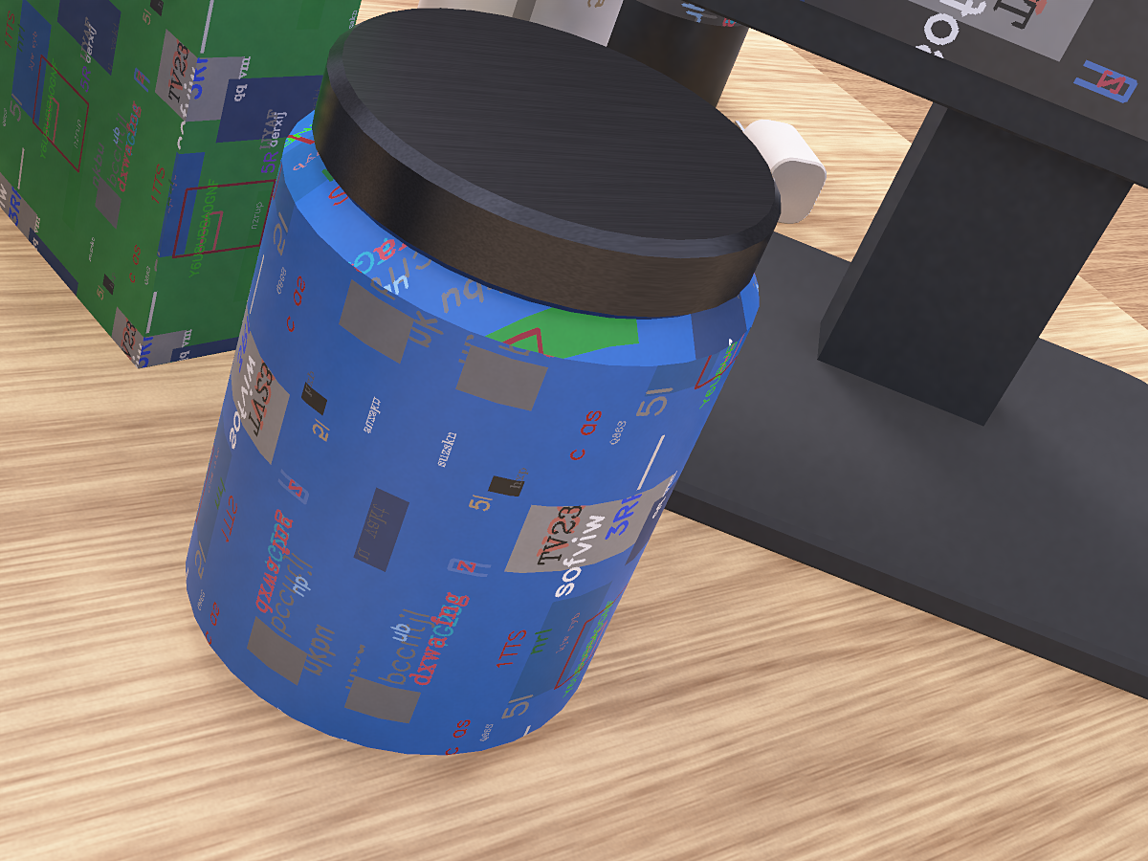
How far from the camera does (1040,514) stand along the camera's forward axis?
1.354 feet

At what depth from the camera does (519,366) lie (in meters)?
0.222

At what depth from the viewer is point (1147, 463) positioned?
45.9 centimetres

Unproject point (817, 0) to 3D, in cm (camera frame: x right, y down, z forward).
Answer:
(6.3, -11.1, 37.5)

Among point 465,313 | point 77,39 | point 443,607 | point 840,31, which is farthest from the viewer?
point 840,31

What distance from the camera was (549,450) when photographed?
23.3cm

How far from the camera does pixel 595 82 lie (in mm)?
260

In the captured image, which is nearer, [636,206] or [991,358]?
[636,206]

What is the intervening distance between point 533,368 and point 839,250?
0.335 m

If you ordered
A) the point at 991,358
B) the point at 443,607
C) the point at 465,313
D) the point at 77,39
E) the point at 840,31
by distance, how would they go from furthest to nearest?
the point at 991,358 > the point at 840,31 > the point at 77,39 > the point at 443,607 > the point at 465,313

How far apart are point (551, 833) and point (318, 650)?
0.193 ft

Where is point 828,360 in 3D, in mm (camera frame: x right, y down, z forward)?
(77, -21, 441)

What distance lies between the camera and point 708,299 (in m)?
0.232

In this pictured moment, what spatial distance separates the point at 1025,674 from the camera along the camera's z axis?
1.205 ft

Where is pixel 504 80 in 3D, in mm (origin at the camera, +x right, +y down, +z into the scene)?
(-12, -60, 247)

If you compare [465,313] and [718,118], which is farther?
[718,118]

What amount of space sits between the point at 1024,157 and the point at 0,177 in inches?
10.75

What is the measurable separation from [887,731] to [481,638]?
120 mm

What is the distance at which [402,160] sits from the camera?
21.5 cm

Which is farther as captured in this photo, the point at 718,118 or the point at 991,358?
the point at 991,358

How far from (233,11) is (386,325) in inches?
4.39

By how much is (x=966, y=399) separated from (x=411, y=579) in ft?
0.800

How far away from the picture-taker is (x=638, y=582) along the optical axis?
1.135 feet
